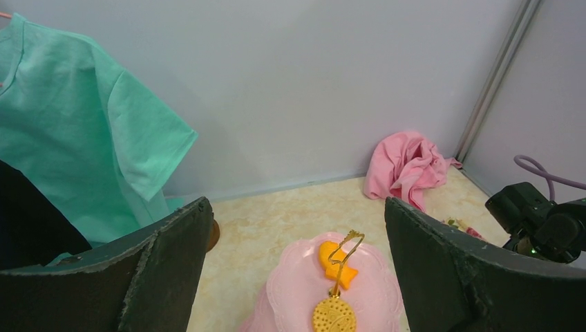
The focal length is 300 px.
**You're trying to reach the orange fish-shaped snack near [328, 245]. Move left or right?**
Right

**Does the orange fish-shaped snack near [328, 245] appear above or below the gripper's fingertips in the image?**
Below

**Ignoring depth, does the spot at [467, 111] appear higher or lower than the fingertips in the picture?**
Higher

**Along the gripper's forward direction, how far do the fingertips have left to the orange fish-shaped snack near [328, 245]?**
About 85 mm

